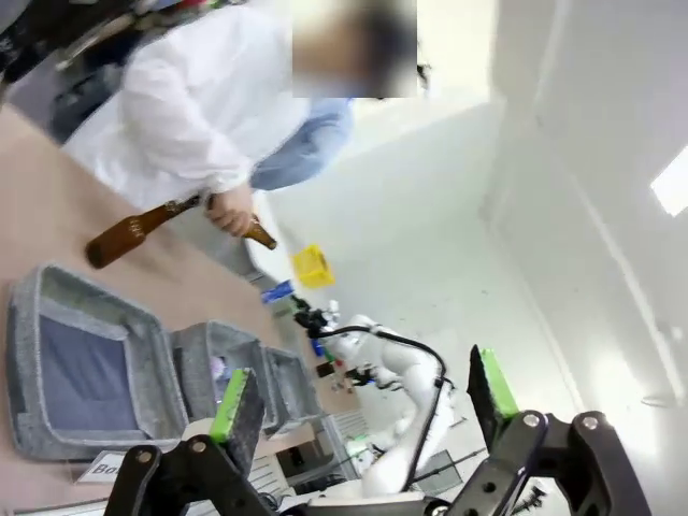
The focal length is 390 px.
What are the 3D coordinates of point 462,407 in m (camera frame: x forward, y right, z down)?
(3.408, 1.122, 1.361)

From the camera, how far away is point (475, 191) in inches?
134.02

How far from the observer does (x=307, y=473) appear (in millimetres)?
2080

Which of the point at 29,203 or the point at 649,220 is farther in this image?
the point at 649,220

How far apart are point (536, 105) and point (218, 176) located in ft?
6.887

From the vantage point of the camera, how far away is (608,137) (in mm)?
1550

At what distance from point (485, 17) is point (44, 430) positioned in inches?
99.55

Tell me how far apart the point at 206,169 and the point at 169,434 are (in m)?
0.463

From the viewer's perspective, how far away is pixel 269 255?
1.832m

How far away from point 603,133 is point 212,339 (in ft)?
6.383

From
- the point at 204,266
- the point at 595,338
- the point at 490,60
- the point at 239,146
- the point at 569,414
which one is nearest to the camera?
the point at 239,146

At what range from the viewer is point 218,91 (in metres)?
0.704

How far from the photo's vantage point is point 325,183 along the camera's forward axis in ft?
8.757

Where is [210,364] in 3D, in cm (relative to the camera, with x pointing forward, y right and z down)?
(64.8, -23.7, 17.9)

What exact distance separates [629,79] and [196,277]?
6.016ft

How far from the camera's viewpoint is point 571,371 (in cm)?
321.2

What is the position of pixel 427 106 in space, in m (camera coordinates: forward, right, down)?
(2.260, 0.518, -0.978)

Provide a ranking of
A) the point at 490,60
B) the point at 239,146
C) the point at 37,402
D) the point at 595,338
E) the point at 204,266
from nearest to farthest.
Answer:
the point at 37,402, the point at 239,146, the point at 204,266, the point at 490,60, the point at 595,338

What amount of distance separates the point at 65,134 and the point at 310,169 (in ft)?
5.280

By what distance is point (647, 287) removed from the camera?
169.9cm

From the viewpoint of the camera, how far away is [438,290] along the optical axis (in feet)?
12.506

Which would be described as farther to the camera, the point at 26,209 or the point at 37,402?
the point at 26,209

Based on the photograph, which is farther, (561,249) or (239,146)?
(561,249)
